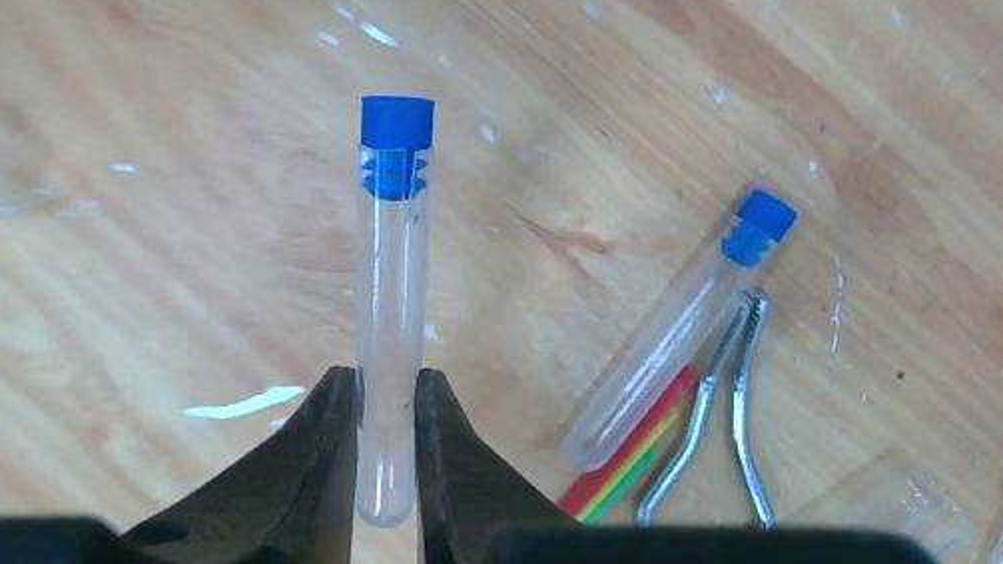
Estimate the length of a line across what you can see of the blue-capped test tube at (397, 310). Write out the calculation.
Real size: about 1.1 cm
Edge pixels: (361, 309), (423, 312)
Apparent size = sqrt((423 - 361)^2 + (312 - 309)^2) = 62 px
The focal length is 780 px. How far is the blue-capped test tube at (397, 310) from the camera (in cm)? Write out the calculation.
Depth = focal length * real size / apparent size = 780 * 1.1 / 62 = 13.8 cm
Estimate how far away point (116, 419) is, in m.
0.222
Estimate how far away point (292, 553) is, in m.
0.069
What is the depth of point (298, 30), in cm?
20.4
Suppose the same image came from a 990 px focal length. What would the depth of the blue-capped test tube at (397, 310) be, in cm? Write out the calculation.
Depth = focal length * real size / apparent size = 990 * 1.1 / 62 = 17.6 cm
